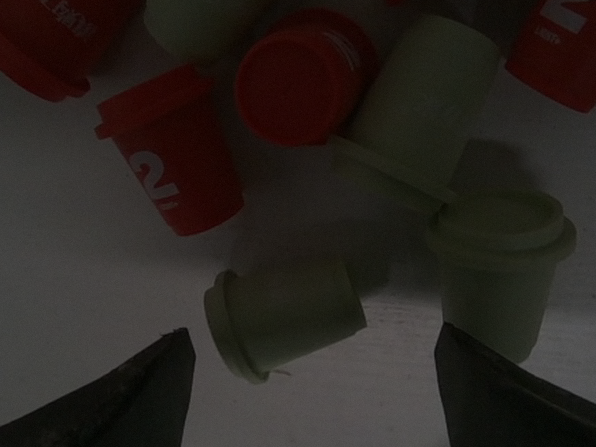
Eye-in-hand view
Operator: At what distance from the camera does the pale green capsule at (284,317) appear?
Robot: 154mm
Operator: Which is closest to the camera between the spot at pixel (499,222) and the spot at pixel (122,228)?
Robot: The spot at pixel (499,222)
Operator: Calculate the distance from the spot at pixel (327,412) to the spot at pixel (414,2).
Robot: 136mm
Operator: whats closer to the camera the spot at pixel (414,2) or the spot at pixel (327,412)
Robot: The spot at pixel (414,2)
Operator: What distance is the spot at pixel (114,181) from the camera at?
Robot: 185mm
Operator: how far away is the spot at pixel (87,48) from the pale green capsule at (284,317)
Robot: 95mm
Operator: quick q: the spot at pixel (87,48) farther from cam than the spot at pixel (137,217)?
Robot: No
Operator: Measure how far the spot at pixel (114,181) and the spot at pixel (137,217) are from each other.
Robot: 15mm
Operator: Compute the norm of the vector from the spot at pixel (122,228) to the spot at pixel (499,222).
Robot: 125mm
